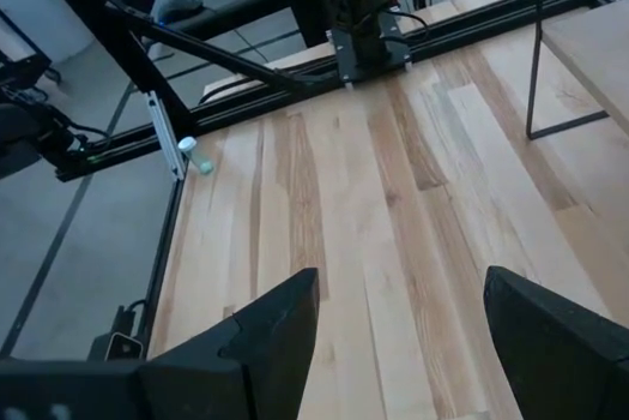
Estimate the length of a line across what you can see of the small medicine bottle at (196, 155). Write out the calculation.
Actual size ≈ 6.5 cm
Opposite edges: (183, 139), (210, 172)
Apparent size = √((210 − 183)² + (172 − 139)²) = 43 px
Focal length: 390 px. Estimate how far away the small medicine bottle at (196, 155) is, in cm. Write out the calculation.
Distance = focal length × actual size / apparent size = 390 × 6.5 / 43 = 59.0 cm
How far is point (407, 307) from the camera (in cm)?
40.6
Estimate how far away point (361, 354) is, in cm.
39.0
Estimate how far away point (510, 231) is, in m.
0.428
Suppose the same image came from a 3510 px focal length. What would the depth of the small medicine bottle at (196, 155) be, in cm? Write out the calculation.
Distance = focal length × actual size / apparent size = 3510 × 6.5 / 43 = 530.6 cm
